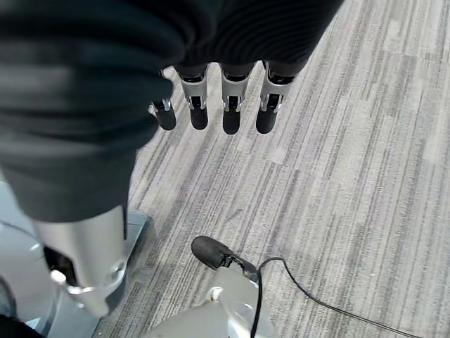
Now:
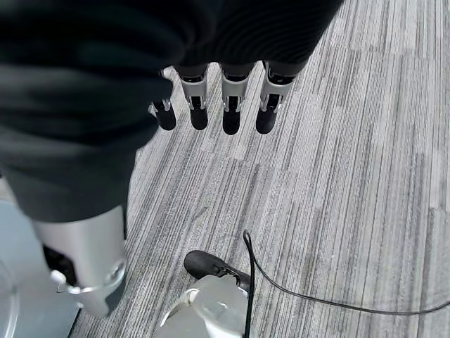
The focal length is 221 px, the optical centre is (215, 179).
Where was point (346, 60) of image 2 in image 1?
[400, 67]
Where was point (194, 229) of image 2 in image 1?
[227, 230]
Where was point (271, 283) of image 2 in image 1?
[305, 295]
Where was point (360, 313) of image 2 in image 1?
[396, 335]
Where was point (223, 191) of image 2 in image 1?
[258, 195]
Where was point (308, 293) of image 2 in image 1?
[343, 310]
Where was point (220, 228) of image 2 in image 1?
[254, 233]
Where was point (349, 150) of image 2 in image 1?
[397, 164]
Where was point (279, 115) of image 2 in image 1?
[323, 119]
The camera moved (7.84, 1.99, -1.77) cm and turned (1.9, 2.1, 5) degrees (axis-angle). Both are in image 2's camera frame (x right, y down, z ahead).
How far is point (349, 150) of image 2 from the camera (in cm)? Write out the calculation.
Same point in image 1: (397, 164)
Lens distortion: small
Without the rotation = (397, 164) rotated by (-1.9, -2.1, -5) degrees = (382, 157)
Shift in x = 382 - 349 = 33 px
Pixels from centre = 382 - 215 = 167 px
Depth = (focal length * move right - pixels from centre * move ahead) / shift = (221 * 7.84 - 167 * (-1.77)) / 33 = (1732.64 - (-295.59)) / 33 = 2028.23 / 33 = 61.5 cm
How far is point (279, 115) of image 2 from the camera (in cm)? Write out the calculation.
Same point in image 1: (323, 119)
Lens distortion: small
Without the rotation = (323, 119) rotated by (-1.9, -2.1, -5) degrees = (307, 119)
Shift in x = 307 - 279 = 28 px
Pixels from centre = 307 - 215 = 92 px
Depth = (focal length * move right - pixels from centre * move ahead) / shift = (221 * 7.84 - 92 * (-1.77)) / 28 = (1732.64 - (-162.84)) / 28 = 1895.48 / 28 = 67.7 cm
